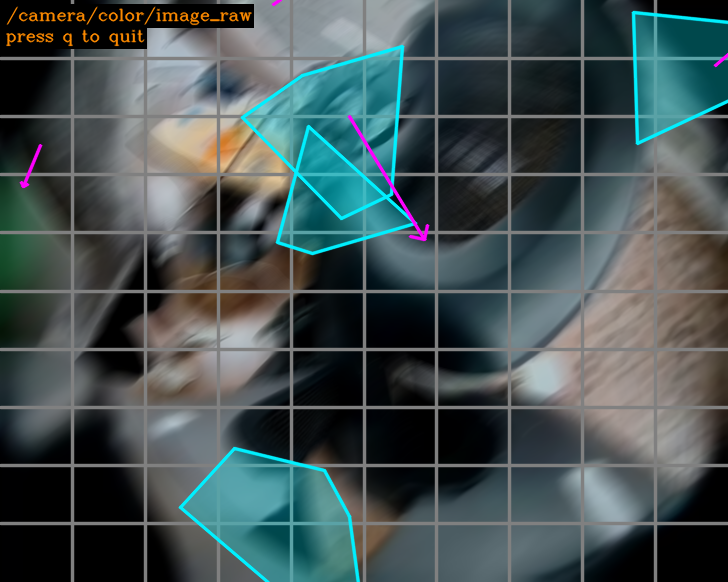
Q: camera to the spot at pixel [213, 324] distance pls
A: 716 millimetres
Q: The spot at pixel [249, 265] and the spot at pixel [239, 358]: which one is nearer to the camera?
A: the spot at pixel [239, 358]
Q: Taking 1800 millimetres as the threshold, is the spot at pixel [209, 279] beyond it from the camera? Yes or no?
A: no
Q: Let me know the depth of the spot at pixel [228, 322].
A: 776 millimetres
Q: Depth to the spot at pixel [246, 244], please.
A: 1062 millimetres
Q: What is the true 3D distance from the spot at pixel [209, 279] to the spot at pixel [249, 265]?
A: 274 millimetres
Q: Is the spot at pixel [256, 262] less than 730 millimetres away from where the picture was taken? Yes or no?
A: no
